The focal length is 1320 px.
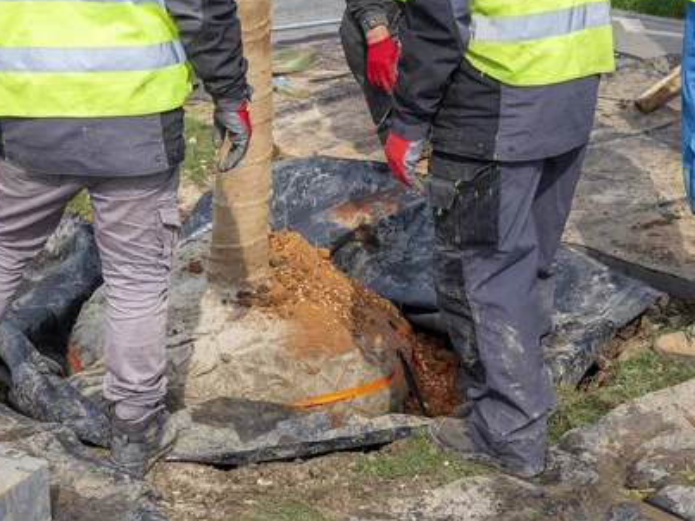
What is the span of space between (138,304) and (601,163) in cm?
336

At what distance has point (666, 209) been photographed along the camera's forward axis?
19.3 ft

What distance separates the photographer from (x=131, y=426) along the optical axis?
3.86m

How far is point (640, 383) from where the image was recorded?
4.48 m

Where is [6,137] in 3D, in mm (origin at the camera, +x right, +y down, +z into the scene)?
(-913, -330, 3541)

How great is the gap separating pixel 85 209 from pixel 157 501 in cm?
238

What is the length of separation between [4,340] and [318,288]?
1100mm

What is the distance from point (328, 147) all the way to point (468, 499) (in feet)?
11.1

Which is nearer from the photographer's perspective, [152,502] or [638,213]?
[152,502]

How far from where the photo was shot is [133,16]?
3420mm

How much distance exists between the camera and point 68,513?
3570 mm

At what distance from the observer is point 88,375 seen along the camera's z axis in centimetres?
438

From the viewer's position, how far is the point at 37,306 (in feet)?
15.5

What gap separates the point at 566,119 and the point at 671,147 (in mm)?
3100

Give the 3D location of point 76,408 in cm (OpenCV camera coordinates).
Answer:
(-84, 46, 411)

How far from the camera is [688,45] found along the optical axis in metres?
4.50

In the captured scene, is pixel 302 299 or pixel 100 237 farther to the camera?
pixel 302 299

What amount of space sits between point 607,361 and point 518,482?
1117 mm

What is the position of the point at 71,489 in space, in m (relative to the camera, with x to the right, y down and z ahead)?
(-0.77, 0.64, 3.69)

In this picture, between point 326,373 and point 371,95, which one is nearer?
point 326,373

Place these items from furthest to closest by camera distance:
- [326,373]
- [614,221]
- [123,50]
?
1. [614,221]
2. [326,373]
3. [123,50]

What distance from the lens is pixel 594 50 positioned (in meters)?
3.76

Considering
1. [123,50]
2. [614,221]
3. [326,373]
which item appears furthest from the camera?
[614,221]
